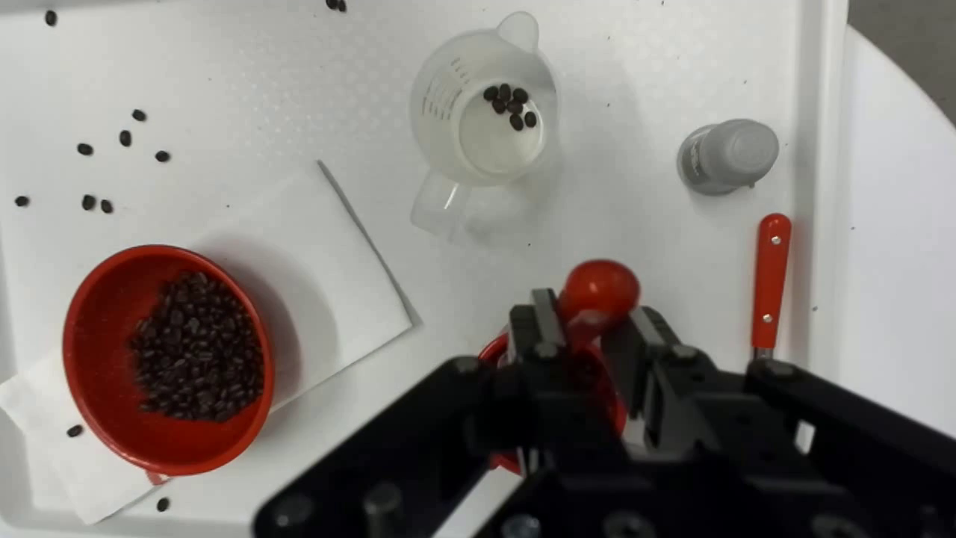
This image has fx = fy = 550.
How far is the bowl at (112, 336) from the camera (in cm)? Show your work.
True size ≈ 15.6 cm
Edges: (112, 256), (223, 465)
Size in pixels = √((223 − 112)² + (465 − 256)²) = 237 px
Distance from the camera = focal length × true size ÷ size in pixels = 550 × 15.6 ÷ 237 = 36.2 cm
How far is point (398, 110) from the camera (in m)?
0.39
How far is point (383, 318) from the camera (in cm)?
40.0
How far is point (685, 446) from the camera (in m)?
0.11
